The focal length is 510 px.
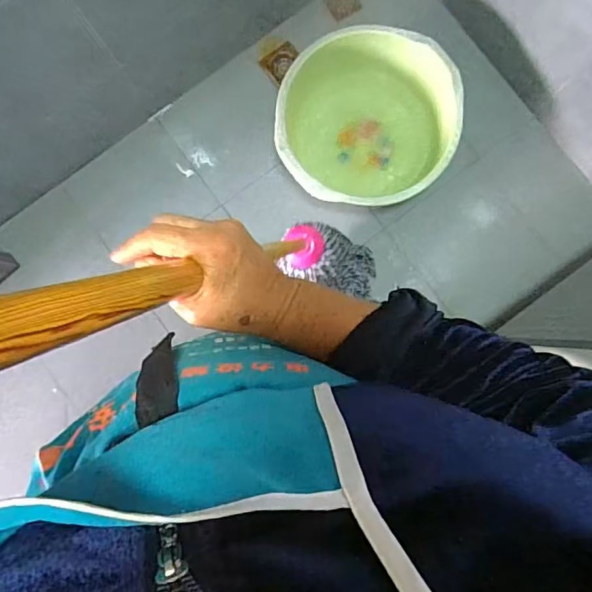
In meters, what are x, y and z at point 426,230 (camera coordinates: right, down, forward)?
(0.328, -0.165, 1.276)

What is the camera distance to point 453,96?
1123 mm

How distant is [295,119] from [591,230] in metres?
0.769

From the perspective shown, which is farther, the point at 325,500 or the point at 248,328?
the point at 248,328

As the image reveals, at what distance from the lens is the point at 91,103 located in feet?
3.718

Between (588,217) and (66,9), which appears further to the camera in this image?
(588,217)

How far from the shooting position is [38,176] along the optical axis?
4.001 ft

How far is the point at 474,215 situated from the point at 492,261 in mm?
127

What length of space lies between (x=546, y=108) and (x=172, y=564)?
1.364 metres

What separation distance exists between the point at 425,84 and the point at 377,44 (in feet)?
0.461

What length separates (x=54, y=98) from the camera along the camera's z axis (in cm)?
106.4

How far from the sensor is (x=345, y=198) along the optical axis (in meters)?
1.154

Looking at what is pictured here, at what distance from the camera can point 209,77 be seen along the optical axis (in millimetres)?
1283

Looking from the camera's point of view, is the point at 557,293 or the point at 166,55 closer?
the point at 557,293

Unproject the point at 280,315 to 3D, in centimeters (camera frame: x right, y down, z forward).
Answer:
(-1.1, 1.4, 37.2)

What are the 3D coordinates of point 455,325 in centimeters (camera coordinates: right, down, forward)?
(11.5, 2.1, 36.4)

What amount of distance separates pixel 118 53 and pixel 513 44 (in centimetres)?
89.1

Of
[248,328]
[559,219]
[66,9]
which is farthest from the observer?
[559,219]

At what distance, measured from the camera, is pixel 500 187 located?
126.9cm

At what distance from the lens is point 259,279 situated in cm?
36.4

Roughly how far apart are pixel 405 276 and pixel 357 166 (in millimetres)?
298

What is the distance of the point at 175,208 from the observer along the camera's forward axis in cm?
128.8

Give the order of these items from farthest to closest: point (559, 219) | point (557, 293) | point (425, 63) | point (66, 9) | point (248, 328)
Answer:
point (559, 219) > point (425, 63) > point (557, 293) > point (66, 9) > point (248, 328)
